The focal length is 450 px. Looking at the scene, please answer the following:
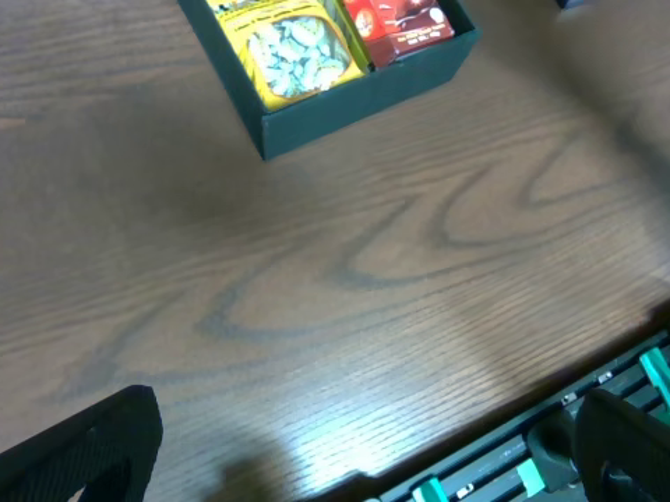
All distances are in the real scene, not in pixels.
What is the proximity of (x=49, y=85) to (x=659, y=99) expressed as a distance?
60.6 cm

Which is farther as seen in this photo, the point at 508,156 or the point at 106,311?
the point at 508,156

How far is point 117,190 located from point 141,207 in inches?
0.95

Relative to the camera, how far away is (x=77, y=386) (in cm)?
35.3

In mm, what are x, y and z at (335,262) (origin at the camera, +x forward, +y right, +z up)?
(395, 1, -10)

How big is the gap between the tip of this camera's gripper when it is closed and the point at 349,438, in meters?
0.296

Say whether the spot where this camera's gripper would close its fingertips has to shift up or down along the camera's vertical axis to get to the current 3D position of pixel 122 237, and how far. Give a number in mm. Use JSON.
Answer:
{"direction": "up", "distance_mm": 45}

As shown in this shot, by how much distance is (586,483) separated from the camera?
0.286 ft

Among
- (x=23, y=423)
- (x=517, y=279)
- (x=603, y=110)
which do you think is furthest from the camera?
(x=603, y=110)

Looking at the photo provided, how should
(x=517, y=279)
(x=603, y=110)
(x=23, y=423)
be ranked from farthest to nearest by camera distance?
(x=603, y=110), (x=517, y=279), (x=23, y=423)

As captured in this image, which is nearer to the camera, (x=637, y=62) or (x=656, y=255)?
(x=656, y=255)

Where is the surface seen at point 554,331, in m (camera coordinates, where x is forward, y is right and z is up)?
(0.404, 0.203, -0.074)

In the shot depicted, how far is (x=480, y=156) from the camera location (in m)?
0.433

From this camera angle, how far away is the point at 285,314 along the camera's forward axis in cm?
38.1

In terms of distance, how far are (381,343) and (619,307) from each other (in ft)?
0.775

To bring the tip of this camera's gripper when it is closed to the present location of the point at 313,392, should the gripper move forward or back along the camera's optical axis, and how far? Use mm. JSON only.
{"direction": "forward", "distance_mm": 276}

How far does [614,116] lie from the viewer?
46.2 cm

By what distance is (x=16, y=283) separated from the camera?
14.32 inches

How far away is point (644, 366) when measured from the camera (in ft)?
1.250

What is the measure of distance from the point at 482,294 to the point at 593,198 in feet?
0.526

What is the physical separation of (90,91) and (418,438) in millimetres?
407

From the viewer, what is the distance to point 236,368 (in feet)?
1.207

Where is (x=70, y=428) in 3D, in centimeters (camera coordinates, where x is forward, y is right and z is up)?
(7.4, -4.2, -2.8)

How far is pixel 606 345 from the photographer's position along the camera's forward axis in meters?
0.407

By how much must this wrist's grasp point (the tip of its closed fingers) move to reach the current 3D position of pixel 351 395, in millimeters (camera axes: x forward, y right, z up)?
(278, 9, -85)

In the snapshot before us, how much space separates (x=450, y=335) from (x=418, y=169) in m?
0.155

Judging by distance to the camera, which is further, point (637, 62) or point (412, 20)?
point (637, 62)
